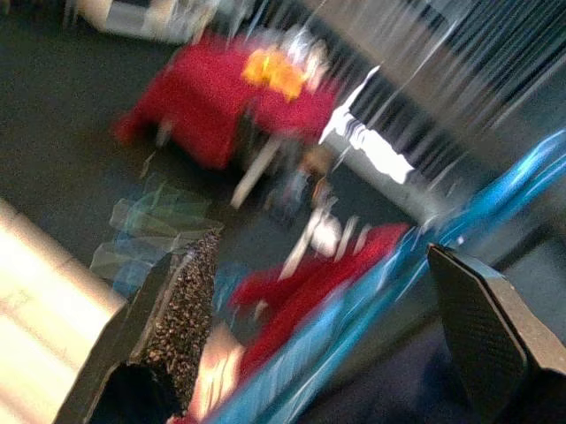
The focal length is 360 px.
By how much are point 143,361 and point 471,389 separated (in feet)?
0.233

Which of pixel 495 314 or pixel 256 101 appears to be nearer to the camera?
pixel 495 314

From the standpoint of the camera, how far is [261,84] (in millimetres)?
1323

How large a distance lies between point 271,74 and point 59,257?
0.933 metres

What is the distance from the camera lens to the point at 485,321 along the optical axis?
79 millimetres

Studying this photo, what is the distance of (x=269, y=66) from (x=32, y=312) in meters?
1.107

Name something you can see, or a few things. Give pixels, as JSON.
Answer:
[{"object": "blue hanger", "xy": [371, 308]}]

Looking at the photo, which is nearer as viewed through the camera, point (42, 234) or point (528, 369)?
point (528, 369)

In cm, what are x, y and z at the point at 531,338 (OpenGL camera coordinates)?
(4.8, -2.5, -6.9)

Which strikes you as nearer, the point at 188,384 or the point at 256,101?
the point at 188,384

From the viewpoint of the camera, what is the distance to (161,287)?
80 millimetres

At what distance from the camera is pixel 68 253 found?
0.938 m

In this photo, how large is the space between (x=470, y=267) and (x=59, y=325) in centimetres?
96.8

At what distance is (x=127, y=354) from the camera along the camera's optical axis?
6.6 cm

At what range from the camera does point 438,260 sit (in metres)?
0.106

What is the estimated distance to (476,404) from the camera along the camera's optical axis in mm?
80

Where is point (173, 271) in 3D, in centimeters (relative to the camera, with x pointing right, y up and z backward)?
(-2.6, -1.5, -8.5)

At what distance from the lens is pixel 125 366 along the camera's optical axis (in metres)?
0.065
